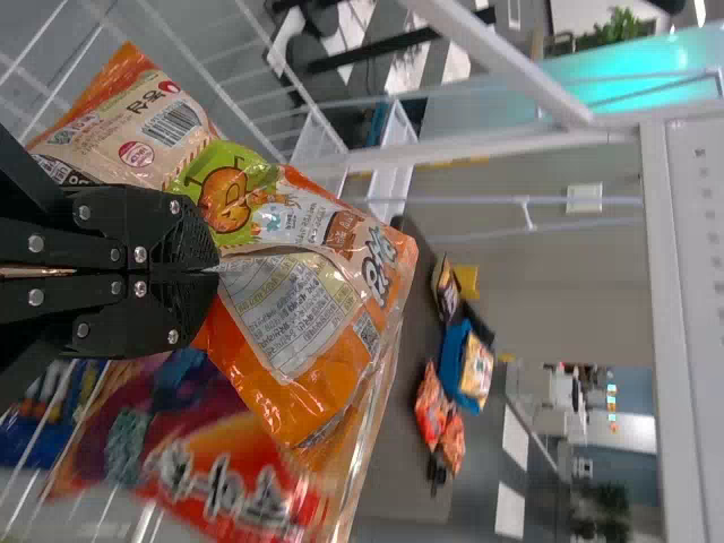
Work out how far the spot at (x=629, y=282) is from the camera's viewpoint. Report lengths in m.

Somewhere near 1.41 meters.

which is nearer, the spot at (x=576, y=174) or the spot at (x=234, y=485)

The spot at (x=234, y=485) is in front.

Give the depth of the spot at (x=373, y=27) relative to the camera. Report lengths in m.

It's 2.73 meters away.

Please compare the spot at (x=457, y=421) and the spot at (x=131, y=322) and say which is nearer to the camera.

The spot at (x=131, y=322) is closest.

